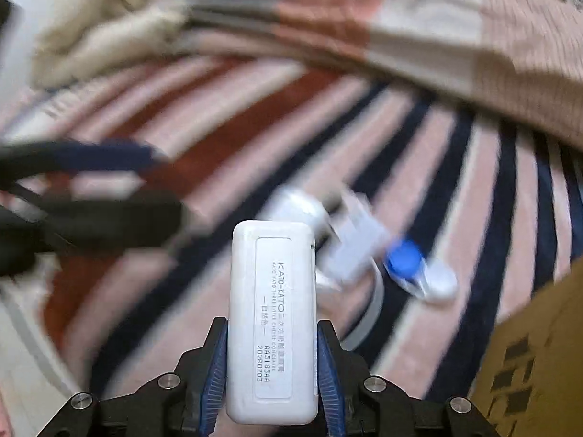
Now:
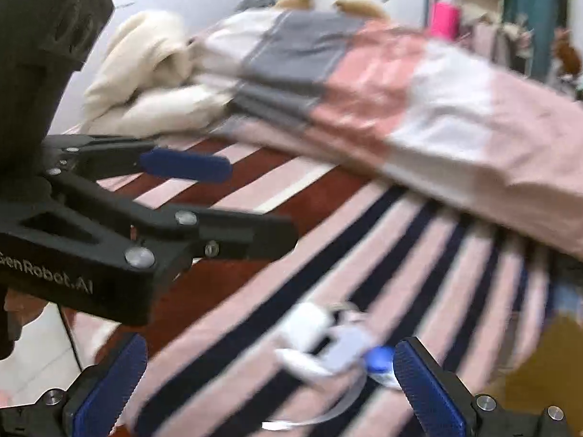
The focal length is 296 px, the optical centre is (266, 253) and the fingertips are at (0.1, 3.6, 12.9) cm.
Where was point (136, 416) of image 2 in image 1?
[89, 372]
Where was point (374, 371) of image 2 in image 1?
[400, 275]
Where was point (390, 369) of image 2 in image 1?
[421, 270]
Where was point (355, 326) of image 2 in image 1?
[365, 216]
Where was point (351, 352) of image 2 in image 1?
[360, 255]
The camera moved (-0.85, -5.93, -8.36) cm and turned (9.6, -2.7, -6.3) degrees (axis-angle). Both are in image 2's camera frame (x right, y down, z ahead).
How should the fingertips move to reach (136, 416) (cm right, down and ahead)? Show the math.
In image 1: (89, 372)
Lens distortion: too large to triangulate
Estimated depth: about 25.5 cm
Right of the camera: about -13.7 cm
Down from the camera: about 17.2 cm
From the fingertips = (right, down, depth) - fingertips = (-13.7, 17.2, 25.5) - (0.1, 3.6, 12.9) = (-13.8, 13.6, 12.6) cm
Would the fingertips close on that exact spot? no
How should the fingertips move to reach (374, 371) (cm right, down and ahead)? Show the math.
In image 1: (400, 275)
Lens distortion: too large to triangulate
Estimated depth: about 26.9 cm
Right of the camera: about 10.9 cm
Down from the camera: about 12.0 cm
From the fingertips = (right, down, depth) - fingertips = (10.9, 12.0, 26.9) - (0.1, 3.6, 12.9) = (10.8, 8.4, 14.0) cm
Would the fingertips close on that exact spot? no
